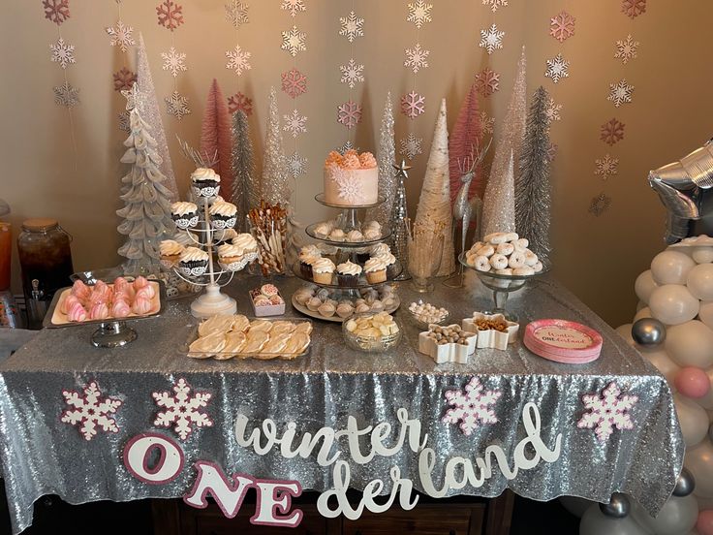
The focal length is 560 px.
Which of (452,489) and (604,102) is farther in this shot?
(604,102)

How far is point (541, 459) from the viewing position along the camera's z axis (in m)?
1.44

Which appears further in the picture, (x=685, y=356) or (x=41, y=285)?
(x=41, y=285)

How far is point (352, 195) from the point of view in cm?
162

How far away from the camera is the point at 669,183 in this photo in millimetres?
1388

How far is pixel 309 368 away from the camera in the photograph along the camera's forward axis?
4.57 feet

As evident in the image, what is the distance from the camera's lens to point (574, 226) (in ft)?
7.04

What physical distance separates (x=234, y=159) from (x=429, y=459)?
1.20m

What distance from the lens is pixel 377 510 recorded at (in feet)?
4.77

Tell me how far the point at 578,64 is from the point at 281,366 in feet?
4.86

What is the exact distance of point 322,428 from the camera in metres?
1.40

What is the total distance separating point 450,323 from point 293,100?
0.99 m

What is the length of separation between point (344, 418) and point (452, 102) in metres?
1.22

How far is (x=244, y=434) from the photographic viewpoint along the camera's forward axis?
1.42 metres

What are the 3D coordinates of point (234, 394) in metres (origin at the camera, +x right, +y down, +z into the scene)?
(-0.30, 0.32, 1.39)

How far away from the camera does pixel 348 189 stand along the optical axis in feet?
5.32

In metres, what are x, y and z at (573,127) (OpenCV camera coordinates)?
(0.79, -0.51, 2.04)

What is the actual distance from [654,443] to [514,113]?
113 cm

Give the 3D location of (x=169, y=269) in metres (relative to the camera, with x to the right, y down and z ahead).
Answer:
(-0.62, 0.01, 1.84)

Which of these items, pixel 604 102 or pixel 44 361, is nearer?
pixel 44 361

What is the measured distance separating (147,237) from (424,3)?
4.04 feet
